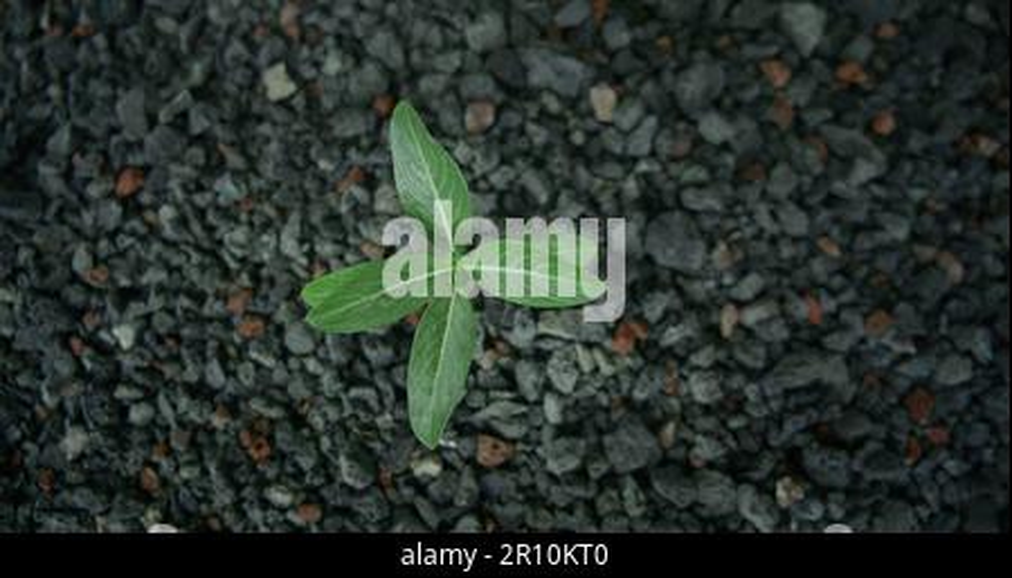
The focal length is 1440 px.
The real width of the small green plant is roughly 70 mm.
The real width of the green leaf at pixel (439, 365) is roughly 14 mm.
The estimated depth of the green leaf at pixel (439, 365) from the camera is 351 mm.
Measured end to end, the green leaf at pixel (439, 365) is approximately 37 mm.
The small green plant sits 357 mm from the camera.
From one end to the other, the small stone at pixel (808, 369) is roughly 23 mm.
